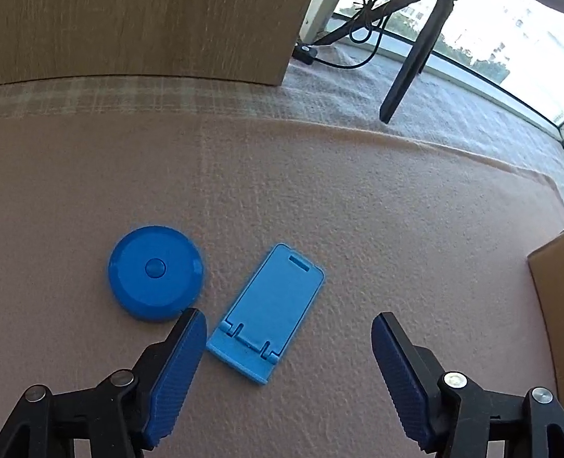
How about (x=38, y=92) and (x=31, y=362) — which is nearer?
(x=31, y=362)

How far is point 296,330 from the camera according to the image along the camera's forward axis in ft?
0.552

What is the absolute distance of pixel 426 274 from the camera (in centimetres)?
22.4

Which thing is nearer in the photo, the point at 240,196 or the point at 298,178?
the point at 240,196

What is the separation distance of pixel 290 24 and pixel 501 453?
39.8 cm

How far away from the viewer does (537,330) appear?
243mm

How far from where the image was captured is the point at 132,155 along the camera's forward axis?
0.629 ft

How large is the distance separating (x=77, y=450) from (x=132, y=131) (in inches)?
7.89

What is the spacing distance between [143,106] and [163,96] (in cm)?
2.1

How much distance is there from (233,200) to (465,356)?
20.6cm

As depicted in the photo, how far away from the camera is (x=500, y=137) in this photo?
17.04 inches

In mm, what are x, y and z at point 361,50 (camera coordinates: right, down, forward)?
(108, -246, 382)

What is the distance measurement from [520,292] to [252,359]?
281 mm

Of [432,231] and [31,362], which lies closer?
[31,362]

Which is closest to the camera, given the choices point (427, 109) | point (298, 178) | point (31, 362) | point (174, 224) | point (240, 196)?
point (31, 362)

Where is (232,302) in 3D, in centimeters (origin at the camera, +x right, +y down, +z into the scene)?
(-2.7, 4.0, 16.9)

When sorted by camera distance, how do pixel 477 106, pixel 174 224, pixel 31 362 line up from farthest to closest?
1. pixel 477 106
2. pixel 174 224
3. pixel 31 362

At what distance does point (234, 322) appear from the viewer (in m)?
0.159

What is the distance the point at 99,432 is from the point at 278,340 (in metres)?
0.118

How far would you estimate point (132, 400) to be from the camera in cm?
6.7

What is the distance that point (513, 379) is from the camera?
20.4 cm

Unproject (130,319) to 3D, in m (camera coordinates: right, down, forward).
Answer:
(-0.078, 0.046, 0.146)

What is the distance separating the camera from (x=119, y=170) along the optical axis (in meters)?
0.183
